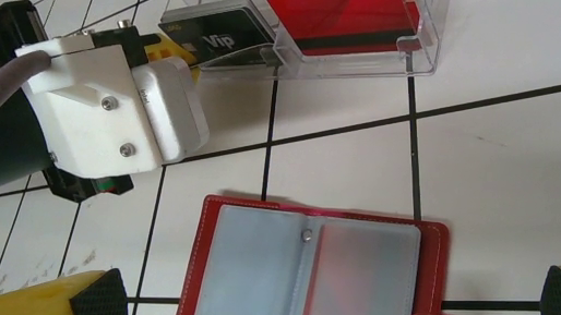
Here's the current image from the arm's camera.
If the robot picked up the smooth red card at <345, 13>, which horizontal direction would it need to carry it to reach the black card at <217, 31>?
left
State whether the card holder at <260, 294> appears to the right or left of the fingertips in the image.
left
Please state whether the black card at <217, 31> is down or up from the card holder at <260, 294> in the image frame.
up
On screen, is the card holder at <260, 294> positioned down or up compared with the smooth red card at <345, 13>?
down
Along the gripper's pointing axis, does a displacement of 6 cm bring the fingertips beyond the plane level with the card holder at <260, 294>?
nope
